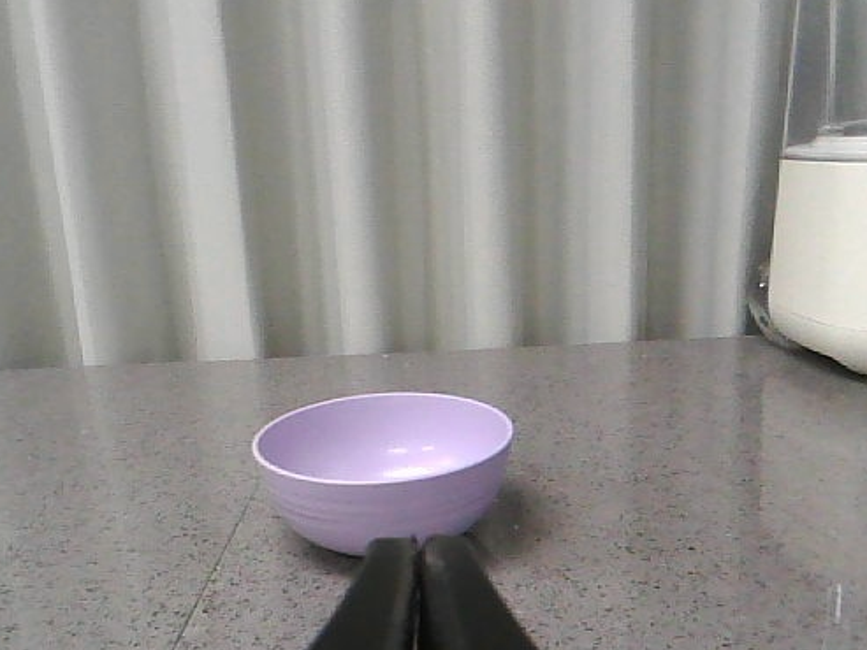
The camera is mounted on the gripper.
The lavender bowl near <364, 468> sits 37.6 cm from the gripper's fingertips.
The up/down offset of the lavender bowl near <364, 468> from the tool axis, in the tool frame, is 15.2 cm down.
